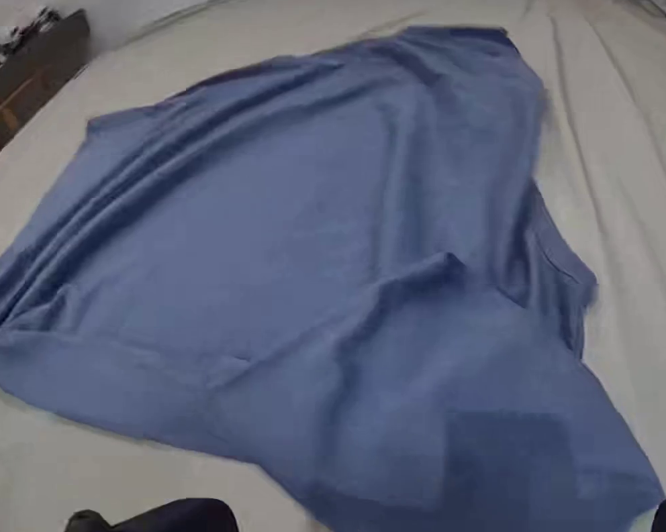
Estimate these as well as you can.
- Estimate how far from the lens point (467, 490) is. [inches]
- 5.5 inches.
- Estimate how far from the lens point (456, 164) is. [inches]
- 11.7 inches.
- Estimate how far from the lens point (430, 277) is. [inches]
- 8.4 inches.
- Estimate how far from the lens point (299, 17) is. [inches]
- 27.7 inches.
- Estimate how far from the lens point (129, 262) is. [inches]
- 12.4 inches.
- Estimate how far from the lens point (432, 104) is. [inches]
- 14.5 inches.
